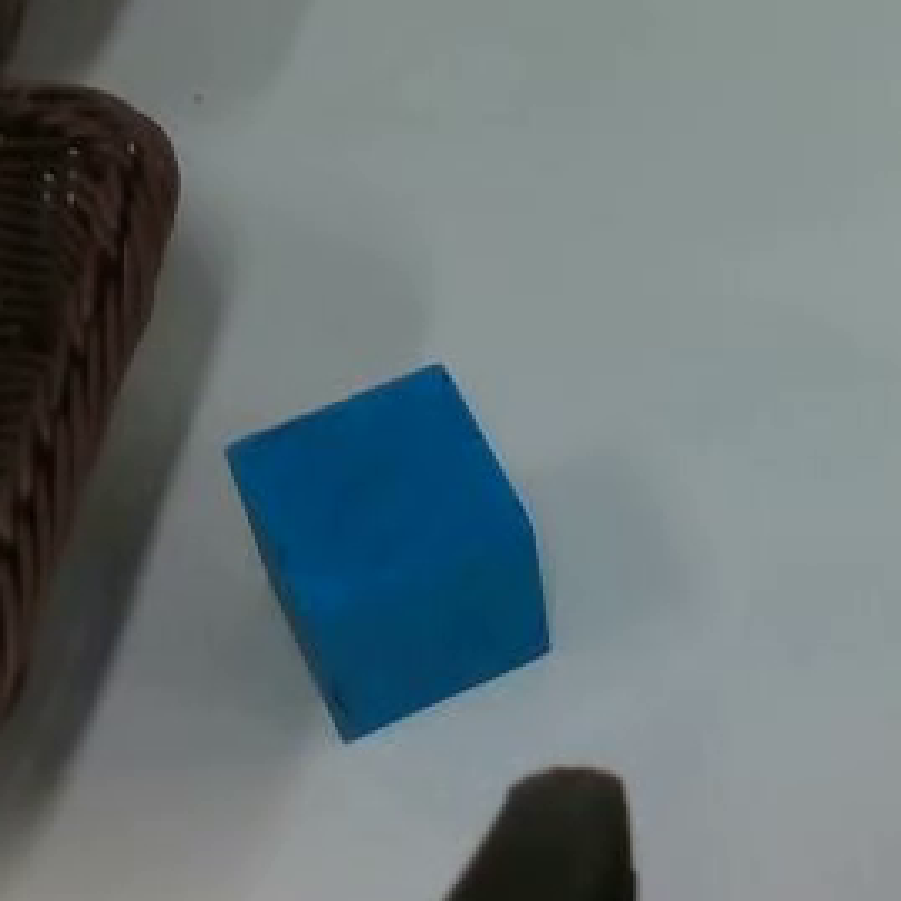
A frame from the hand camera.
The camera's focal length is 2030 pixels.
Side to side, the width of the blue cube is about 5.0 cm.
Seen from the camera, the blue cube lies at a depth of 40.7 cm.
